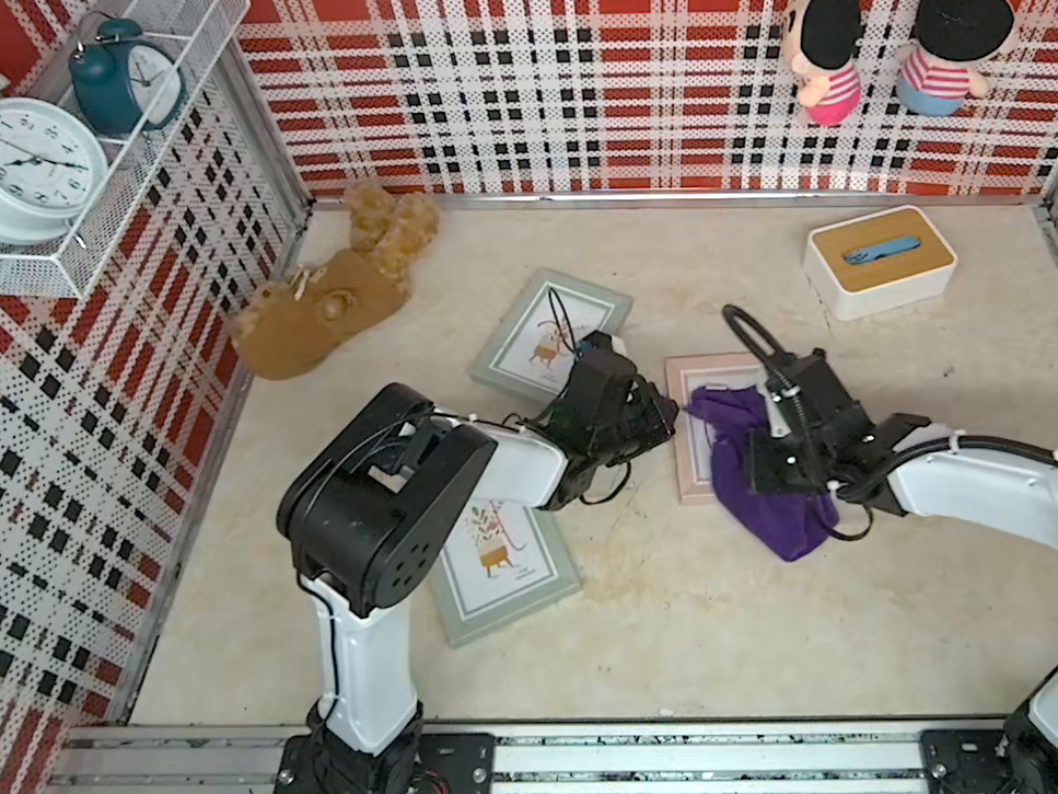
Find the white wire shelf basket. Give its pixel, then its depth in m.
(193, 9), 0.921 m
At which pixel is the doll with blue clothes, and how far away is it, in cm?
(963, 23), 94.0 cm
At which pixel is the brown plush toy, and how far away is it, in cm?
(295, 322), 98.1 cm
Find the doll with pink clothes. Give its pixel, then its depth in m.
(823, 27), 0.949 m
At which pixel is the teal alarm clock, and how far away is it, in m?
(127, 83), 0.721 m
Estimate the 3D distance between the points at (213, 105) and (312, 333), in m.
0.349
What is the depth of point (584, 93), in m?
1.148
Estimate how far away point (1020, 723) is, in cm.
65.6
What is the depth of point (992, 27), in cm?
94.7
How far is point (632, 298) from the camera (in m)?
1.108
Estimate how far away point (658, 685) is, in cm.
80.8
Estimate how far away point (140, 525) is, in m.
0.893
